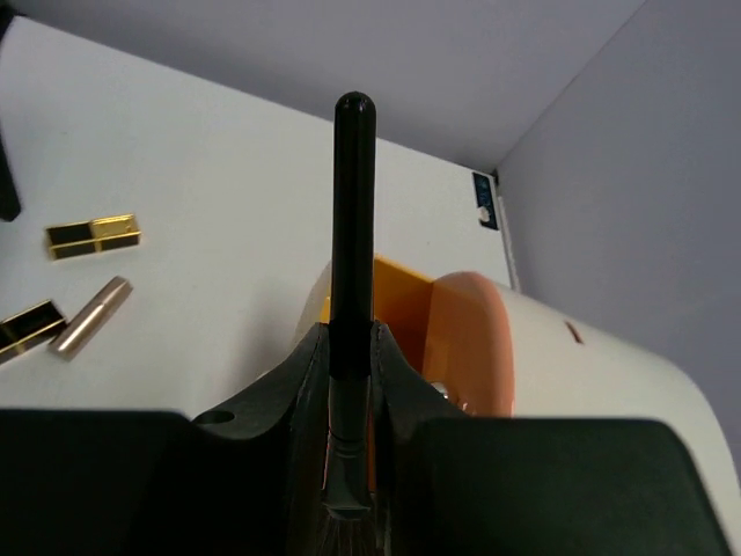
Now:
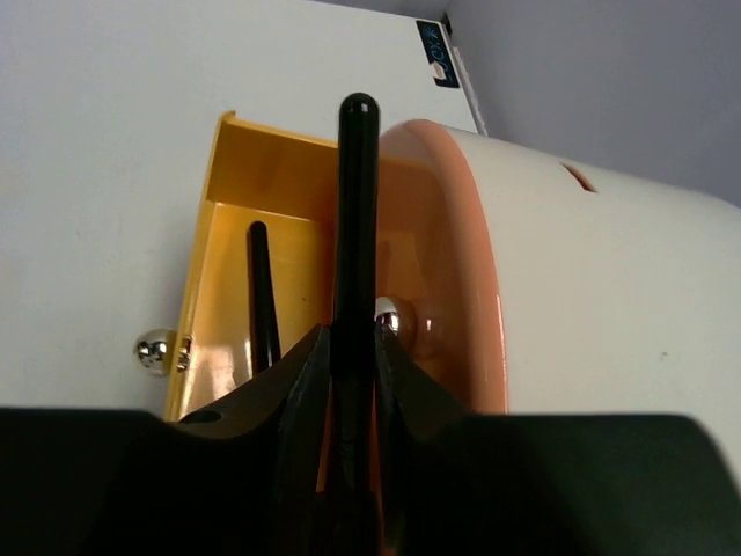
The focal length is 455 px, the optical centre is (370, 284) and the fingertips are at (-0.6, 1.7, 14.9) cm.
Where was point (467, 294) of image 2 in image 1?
[494, 393]
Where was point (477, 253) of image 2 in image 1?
[504, 367]
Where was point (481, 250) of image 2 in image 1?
[506, 366]
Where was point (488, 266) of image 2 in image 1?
[509, 378]
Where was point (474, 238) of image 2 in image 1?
[503, 357]
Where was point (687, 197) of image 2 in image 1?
[649, 359]
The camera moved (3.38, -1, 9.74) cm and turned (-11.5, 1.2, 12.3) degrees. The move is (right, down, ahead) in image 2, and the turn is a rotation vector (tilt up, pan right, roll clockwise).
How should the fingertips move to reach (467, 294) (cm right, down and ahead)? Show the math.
Same point in image 1: (494, 393)
Lens distortion: small
Corrected for the turn = (494, 393) rotated by (11.5, -1.2, -12.3) degrees = (492, 273)
Disparity in x = 492 − 467 = 25 px
Pixels from centre = 492 − 370 = 122 px
Depth = (focal length × move right − pixels from centre × move ahead) ÷ disparity = (455 × 3.38 − 122 × 9.74) ÷ 25 = (1537.9 − 1188.28) ÷ 25 = 349.62 ÷ 25 = 14.0 cm
Right of the camera = (x − centre x) × depth ÷ focal length = (467 − 370) × 14.0 ÷ 455 = 3.0 cm
Down from the camera = (y − centre y) × depth ÷ focal length = (294 − 284) × 14.0 ÷ 455 = 0.3 cm
Offset = (right, down, depth) − fingertips = (3.0, 0.3, 14.0) − (-0.6, 1.7, 14.9) = (3.6, -1.4, -0.9) cm
Between the fingers? maybe
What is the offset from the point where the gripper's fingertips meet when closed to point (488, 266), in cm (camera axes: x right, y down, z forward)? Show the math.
Same point in image 1: (509, 378)
Lens distortion: small, but the shift is too small to rely on once the turn is undone
Depth ≈ 13.1 cm
Right of the camera = (x − centre x) × depth ÷ focal length = (488 − 370) × 13.1 ÷ 455 = 3.4 cm
Down from the camera = (y − centre y) × depth ÷ focal length = (266 − 284) × 13.1 ÷ 455 = -0.5 cm
Offset = (right, down, depth) − fingertips = (3.4, -0.5, 13.1) − (-0.6, 1.7, 14.9) = (4.0, -2.2, -1.8) cm
Between the fingers? no
